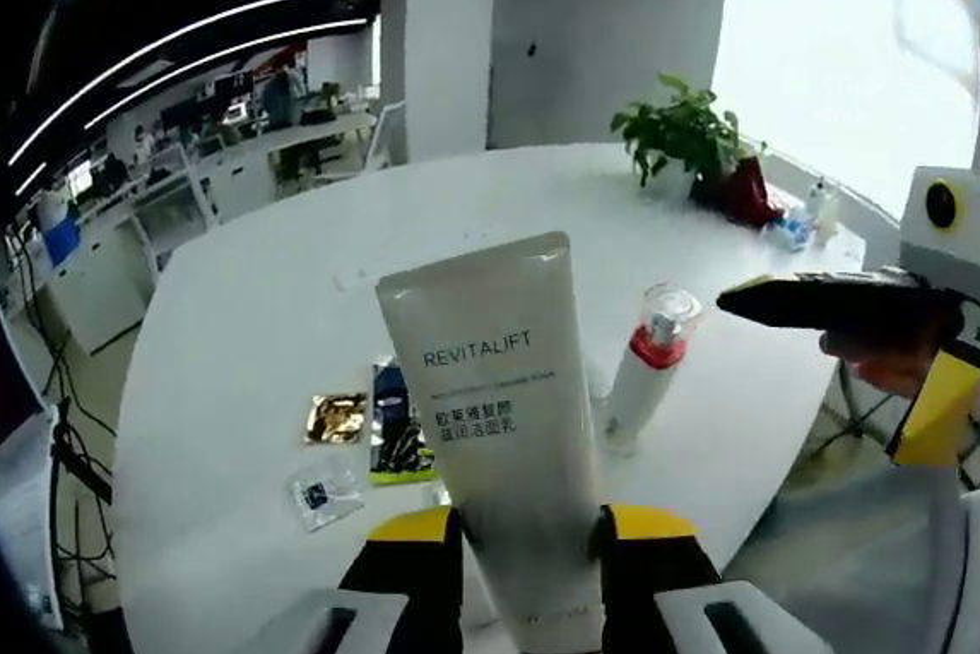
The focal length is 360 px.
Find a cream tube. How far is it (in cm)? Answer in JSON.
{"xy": [479, 322], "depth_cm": 7.7}
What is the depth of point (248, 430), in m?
0.31
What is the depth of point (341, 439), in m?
0.32
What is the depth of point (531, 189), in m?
0.84
